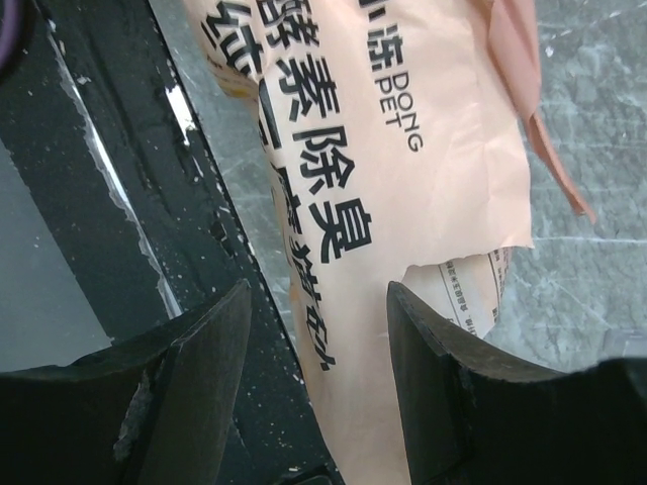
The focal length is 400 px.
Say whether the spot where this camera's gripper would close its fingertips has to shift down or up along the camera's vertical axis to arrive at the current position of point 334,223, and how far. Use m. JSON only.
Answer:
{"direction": "up", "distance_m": 0.025}

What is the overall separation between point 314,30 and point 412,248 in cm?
9.2

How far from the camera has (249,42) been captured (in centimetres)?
13.9

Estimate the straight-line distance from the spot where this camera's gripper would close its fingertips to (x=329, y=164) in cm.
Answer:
4.7

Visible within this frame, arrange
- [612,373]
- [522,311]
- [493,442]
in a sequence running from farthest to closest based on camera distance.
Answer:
1. [522,311]
2. [493,442]
3. [612,373]

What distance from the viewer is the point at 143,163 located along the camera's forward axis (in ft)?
0.875

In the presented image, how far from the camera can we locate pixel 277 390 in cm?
30.6

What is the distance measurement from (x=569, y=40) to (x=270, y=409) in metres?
0.358

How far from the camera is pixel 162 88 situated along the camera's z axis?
0.857 feet

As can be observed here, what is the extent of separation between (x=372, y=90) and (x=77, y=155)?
8.22 inches

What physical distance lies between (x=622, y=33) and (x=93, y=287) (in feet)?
1.397

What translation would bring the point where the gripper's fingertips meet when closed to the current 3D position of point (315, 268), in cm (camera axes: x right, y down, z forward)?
(0.0, -0.8, 0.4)

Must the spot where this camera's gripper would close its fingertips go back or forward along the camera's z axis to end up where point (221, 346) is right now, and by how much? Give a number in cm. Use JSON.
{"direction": "back", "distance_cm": 3.9}

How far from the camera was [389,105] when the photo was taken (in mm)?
159

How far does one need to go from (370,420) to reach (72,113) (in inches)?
10.13

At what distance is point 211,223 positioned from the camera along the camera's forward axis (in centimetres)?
27.9

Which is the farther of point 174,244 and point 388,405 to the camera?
point 174,244

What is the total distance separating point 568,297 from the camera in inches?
12.83

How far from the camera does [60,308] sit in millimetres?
274

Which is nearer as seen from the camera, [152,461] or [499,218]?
[152,461]

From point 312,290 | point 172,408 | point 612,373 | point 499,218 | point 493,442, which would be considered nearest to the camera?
point 612,373

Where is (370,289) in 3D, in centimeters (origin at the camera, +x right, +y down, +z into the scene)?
(1.6, 2.0, 16.1)

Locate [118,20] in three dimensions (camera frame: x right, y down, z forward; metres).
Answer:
(-0.135, -0.140, 0.251)

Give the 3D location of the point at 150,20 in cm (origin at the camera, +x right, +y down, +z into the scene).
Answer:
(-11.7, -14.2, 25.4)

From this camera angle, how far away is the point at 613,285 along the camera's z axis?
0.329 metres

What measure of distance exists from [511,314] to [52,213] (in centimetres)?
34.6

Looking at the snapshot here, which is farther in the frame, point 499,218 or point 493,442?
point 499,218
